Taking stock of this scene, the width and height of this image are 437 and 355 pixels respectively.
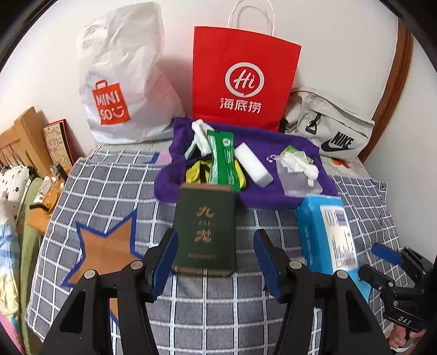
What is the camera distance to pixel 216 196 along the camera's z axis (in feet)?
0.746

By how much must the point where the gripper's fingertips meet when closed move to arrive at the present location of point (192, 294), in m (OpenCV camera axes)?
(-0.032, 0.109, 0.065)

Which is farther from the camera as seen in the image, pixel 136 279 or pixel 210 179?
pixel 210 179

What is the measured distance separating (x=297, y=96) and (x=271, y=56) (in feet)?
0.487

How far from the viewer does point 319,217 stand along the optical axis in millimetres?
225

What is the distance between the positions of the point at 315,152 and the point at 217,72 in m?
0.302

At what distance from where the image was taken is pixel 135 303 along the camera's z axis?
0.165ft

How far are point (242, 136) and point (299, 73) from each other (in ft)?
0.938

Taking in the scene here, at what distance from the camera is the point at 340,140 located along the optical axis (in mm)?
372

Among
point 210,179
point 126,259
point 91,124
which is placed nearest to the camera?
point 126,259

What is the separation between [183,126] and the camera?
364 mm

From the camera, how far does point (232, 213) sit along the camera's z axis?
0.215m

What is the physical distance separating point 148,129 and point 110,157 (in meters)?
0.111

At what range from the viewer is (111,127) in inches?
11.92

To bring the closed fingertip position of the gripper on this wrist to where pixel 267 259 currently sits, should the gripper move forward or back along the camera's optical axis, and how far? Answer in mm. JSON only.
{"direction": "back", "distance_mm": 43}

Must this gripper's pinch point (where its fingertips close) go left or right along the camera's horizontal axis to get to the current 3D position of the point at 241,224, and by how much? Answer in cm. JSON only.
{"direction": "right", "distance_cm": 4.2}

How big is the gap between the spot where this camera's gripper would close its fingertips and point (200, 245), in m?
0.061

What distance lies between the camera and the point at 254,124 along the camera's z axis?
391mm

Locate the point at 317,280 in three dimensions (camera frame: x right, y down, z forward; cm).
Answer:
(5.1, 4.6, 6.5)

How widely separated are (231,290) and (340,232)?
0.626 feet

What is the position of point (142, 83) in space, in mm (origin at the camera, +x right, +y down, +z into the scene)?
(-130, -189, 235)

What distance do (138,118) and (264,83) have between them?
0.279m

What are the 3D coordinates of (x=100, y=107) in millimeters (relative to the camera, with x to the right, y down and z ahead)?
(-242, -173, 261)

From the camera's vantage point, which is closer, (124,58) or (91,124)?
(124,58)

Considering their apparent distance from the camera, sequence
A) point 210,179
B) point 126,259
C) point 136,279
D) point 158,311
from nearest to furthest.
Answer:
point 136,279
point 158,311
point 126,259
point 210,179

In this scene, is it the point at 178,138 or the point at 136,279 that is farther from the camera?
the point at 178,138

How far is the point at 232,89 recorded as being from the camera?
1.061 ft
